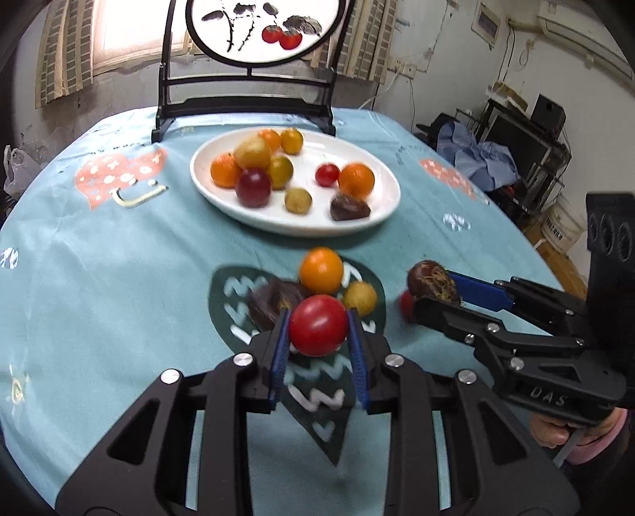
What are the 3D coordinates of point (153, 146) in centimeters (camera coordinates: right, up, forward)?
(-26.2, 16.8, 29.7)

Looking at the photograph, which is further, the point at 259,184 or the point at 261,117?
the point at 261,117

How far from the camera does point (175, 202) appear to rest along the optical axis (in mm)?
229

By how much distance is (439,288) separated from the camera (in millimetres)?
129

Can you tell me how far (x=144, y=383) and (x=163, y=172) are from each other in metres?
0.257

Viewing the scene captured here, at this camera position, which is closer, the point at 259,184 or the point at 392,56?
the point at 259,184

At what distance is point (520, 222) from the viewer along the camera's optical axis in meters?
0.894

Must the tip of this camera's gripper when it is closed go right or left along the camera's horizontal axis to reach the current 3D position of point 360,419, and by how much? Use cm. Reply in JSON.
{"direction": "right", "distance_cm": 2.7}

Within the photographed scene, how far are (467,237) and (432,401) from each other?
0.929 ft

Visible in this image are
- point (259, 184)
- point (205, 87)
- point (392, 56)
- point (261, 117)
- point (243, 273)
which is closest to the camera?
point (243, 273)

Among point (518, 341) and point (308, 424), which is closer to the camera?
point (518, 341)

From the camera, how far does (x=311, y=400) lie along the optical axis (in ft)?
0.437

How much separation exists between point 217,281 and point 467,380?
173 mm

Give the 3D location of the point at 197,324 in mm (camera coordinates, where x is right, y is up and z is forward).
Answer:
(-84, -51, 152)

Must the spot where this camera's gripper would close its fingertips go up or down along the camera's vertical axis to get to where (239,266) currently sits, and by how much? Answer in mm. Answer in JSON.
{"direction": "up", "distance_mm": 23}

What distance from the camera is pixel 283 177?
0.830 feet

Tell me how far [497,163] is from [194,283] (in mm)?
1264

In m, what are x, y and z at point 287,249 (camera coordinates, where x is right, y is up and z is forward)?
(-0.027, 0.002, 0.215)

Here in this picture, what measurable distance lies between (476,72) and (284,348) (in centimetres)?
176.6

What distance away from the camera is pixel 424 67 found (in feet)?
3.116

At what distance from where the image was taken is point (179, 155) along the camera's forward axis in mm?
288

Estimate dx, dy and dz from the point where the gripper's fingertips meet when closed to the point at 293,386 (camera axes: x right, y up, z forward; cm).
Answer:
(-1.5, -5.1, 0.8)

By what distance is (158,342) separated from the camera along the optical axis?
13.2 centimetres

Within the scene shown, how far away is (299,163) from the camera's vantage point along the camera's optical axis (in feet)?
1.093

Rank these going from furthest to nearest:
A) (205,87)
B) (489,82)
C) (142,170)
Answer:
(489,82), (205,87), (142,170)

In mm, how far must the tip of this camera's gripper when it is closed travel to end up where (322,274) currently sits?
47

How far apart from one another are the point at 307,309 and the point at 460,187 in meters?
0.433
